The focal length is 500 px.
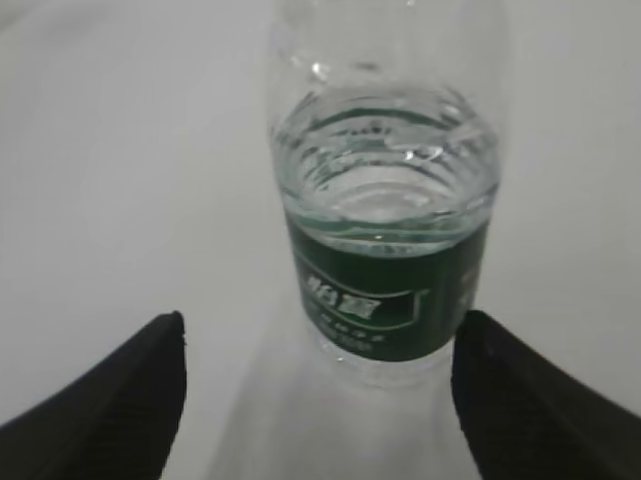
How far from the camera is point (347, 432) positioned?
16.8 centimetres

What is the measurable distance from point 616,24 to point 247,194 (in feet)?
0.903

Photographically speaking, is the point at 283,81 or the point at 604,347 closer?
the point at 604,347

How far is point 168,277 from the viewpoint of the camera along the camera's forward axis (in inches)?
8.37

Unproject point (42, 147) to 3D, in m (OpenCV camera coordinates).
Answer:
(-0.150, -0.050, 0.274)

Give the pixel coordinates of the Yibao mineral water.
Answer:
(384, 200)

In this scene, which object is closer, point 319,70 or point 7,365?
point 7,365

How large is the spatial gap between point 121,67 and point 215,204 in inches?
5.87

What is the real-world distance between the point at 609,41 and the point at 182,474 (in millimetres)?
339

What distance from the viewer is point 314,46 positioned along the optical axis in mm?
331

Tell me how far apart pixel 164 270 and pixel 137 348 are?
0.396 ft

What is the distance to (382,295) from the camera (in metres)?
0.132

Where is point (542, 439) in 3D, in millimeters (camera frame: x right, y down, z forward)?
(34, 31, 79)

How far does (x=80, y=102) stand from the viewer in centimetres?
30.0

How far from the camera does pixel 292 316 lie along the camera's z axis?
0.648 feet

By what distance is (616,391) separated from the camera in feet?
0.565

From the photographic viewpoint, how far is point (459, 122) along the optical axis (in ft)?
0.893

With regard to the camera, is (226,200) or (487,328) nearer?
(487,328)
